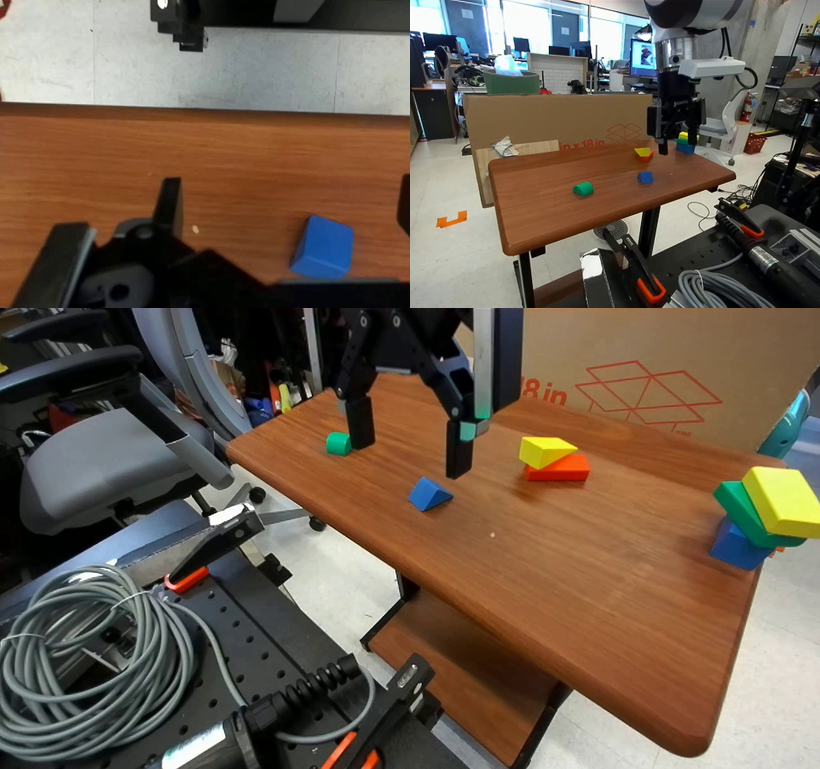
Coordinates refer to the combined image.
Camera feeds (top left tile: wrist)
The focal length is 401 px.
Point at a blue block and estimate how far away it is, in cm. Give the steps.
Location: (326, 244)
Endpoints: (299, 241), (351, 259)
Size in pixels = sqrt((351 - 299)**2 + (259 - 241)**2) = 55 px
Physical size ~ 3.3 cm
Distance = focal length * physical size / size in pixels = 401 * 3.3 / 55 = 24.1 cm
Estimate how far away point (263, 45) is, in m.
0.989
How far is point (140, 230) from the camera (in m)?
0.113
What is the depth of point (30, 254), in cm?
27.9
